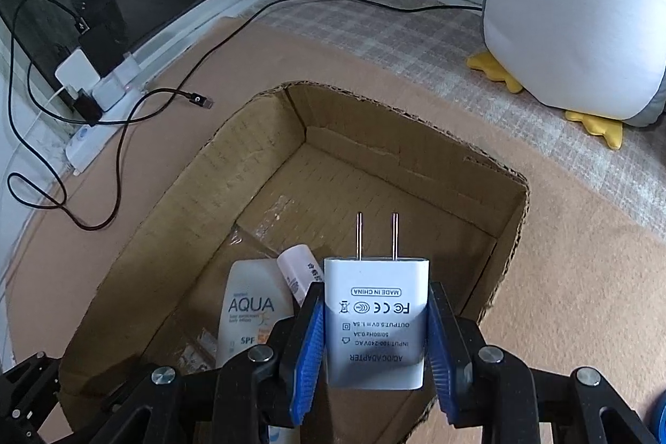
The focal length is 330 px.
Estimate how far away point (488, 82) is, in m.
0.26
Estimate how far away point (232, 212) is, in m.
0.21
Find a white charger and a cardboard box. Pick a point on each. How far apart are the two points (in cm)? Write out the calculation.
White charger: at (376, 319), depth ≈ 10.0 cm
Cardboard box: at (170, 220), depth ≈ 16.7 cm
Gap in the image plane ≈ 12.4 cm
Depth gap = 16.7 - 10.0 = 6.7 cm
Straight-line distance = √(gap in the image plane² + depth gap²) = √(12.4² + 6.7²) = 14.1 cm
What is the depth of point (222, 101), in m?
0.29
